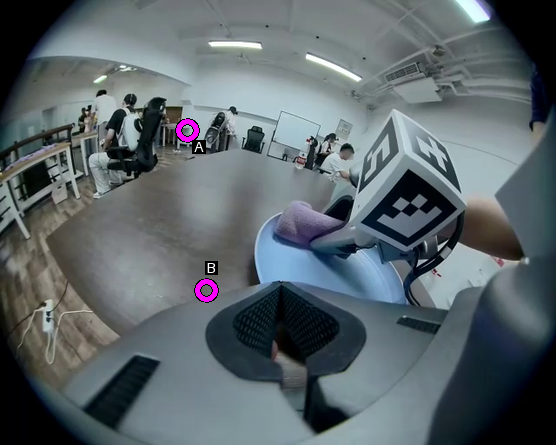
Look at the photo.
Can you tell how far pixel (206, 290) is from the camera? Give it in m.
That's 0.12 metres.
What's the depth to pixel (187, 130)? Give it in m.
I'd estimate 3.77 metres.
